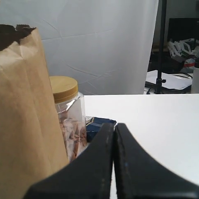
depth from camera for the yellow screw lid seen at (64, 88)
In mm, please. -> ~352 millimeters
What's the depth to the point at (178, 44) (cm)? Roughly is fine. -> ~195 centimeters
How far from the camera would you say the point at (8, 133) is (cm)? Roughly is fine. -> ~15 centimeters
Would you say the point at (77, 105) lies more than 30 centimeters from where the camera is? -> yep
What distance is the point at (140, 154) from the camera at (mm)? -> ~81 millimeters
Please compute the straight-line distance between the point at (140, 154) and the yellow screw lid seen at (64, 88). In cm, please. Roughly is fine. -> ~28 centimeters
